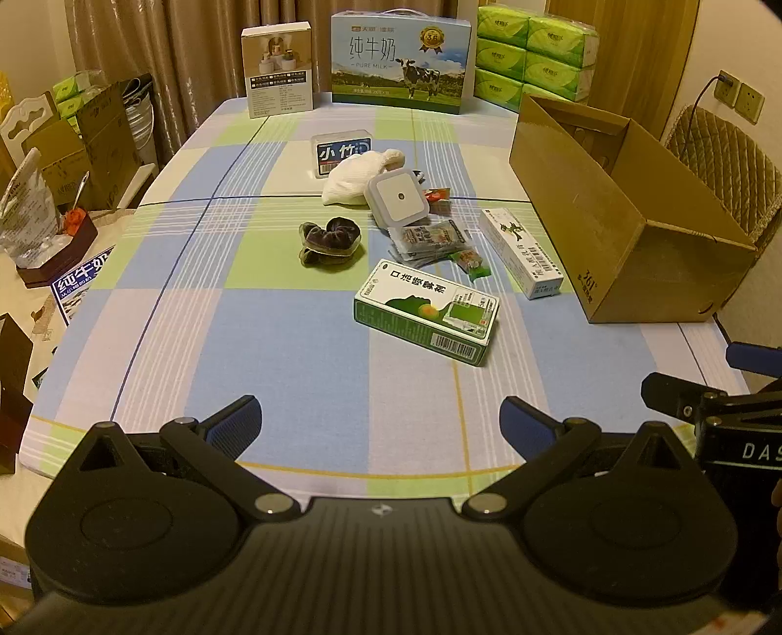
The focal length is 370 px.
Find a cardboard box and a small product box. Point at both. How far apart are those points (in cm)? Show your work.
Cardboard box: pixel (647, 245), depth ~ 25.1 cm
Small product box: pixel (444, 316), depth ~ 29.4 cm
Difference across the image ~ 18.9 cm
Depth difference = 29.4 - 25.1 = 4.3 cm
Distance = sqrt(difference across the image**2 + depth difference**2) = sqrt(18.9**2 + 4.3**2) = 19.4 cm
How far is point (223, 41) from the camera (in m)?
1.158
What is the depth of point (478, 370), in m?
0.298
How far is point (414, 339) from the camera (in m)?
0.309
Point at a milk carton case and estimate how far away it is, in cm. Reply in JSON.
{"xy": [403, 58], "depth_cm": 59.7}
